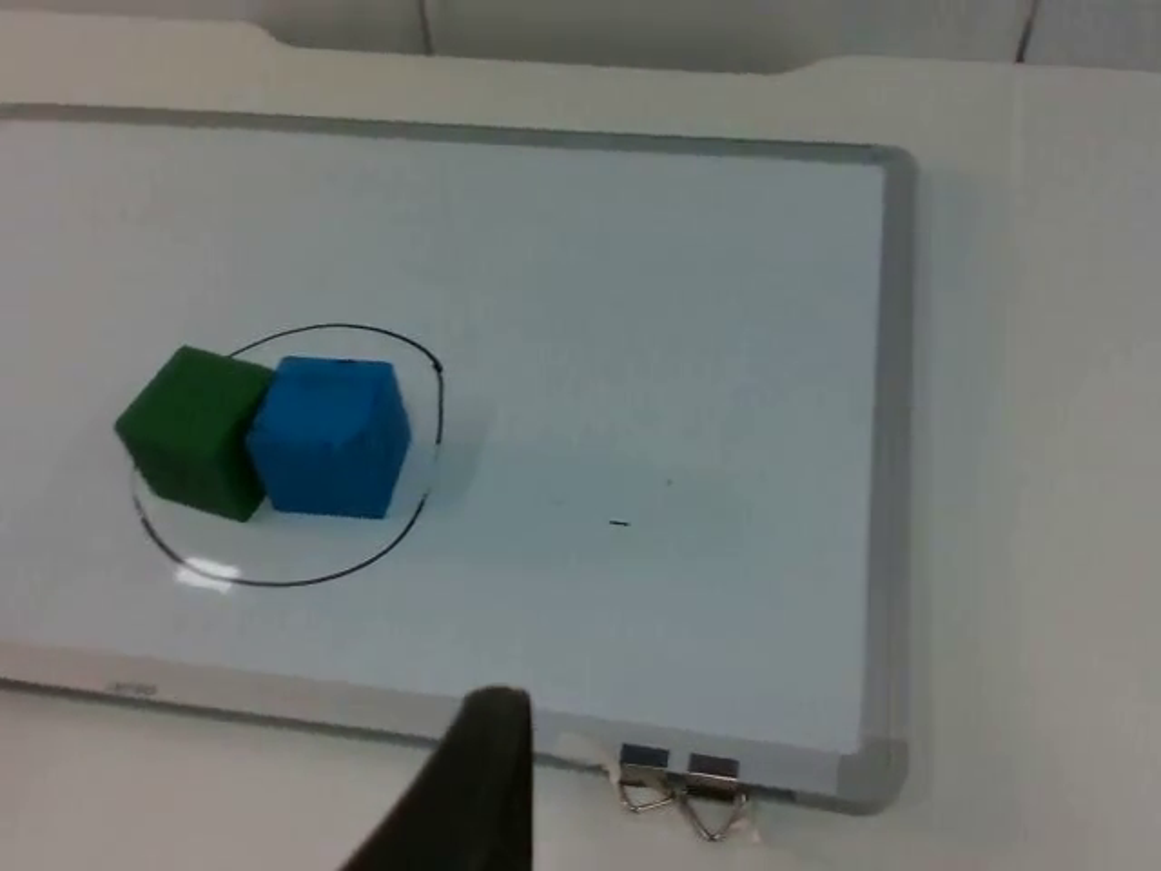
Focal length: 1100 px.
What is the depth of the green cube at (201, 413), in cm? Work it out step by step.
True span ≈ 6.8 cm
Edge pixels: (178, 501), (217, 355)
Span in pixels = sqrt((217 - 178)^2 + (501 - 355)^2) = 151 px
Depth = focal length * true span / span in pixels = 1100 * 6.8 / 151 = 49.5 cm
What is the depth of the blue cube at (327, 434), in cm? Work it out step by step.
True span ≈ 6.9 cm
Edge pixels: (322, 514), (333, 361)
Span in pixels = sqrt((333 - 322)^2 + (514 - 361)^2) = 153 px
Depth = focal length * true span / span in pixels = 1100 * 6.9 / 153 = 49.6 cm
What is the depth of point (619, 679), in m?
0.434
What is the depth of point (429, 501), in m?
0.498
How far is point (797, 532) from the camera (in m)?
0.474
